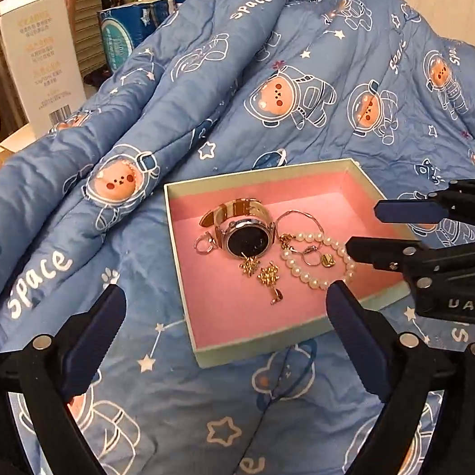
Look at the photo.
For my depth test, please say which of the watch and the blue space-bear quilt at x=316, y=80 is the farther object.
The blue space-bear quilt.
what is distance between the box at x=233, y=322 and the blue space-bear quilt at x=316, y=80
27.4 cm.
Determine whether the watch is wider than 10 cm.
No.
